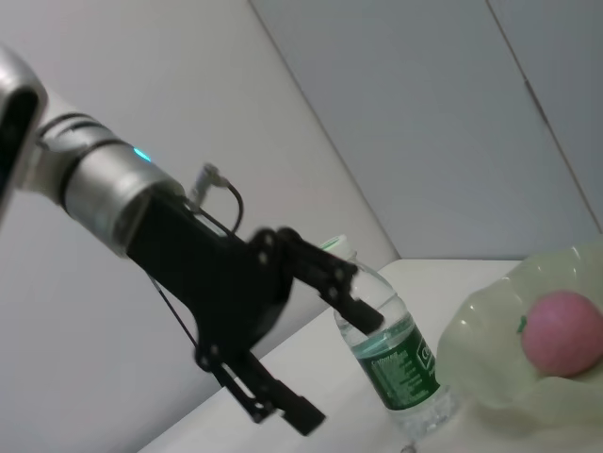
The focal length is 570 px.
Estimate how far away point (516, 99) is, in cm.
56.9
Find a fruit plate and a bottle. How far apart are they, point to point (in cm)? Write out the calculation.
Fruit plate: at (482, 362), depth ≈ 48.4 cm
Bottle: at (397, 359), depth ≈ 46.7 cm
Offset across the image ≈ 7.5 cm
Depth offset = 48.4 - 46.7 = 1.7 cm
Straight-line distance = sqrt(offset across the image^2 + depth offset^2) = sqrt(7.5^2 + 1.7^2) = 7.7 cm
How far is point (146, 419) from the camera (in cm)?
84.0
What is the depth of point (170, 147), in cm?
85.7
